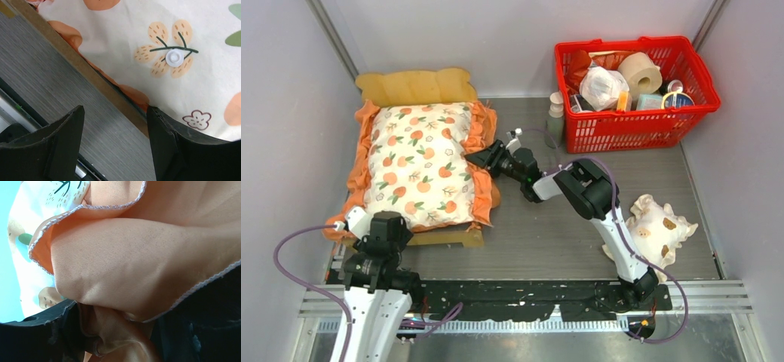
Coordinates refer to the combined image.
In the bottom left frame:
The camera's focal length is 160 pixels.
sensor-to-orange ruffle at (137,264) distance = 3.1 inches
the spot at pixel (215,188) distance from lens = 3.4 inches
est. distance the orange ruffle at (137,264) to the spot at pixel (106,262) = 0.6 inches
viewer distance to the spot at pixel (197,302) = 4.6 inches
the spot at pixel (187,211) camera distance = 3.7 inches
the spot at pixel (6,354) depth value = 2.0 inches
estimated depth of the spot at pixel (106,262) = 3.2 inches
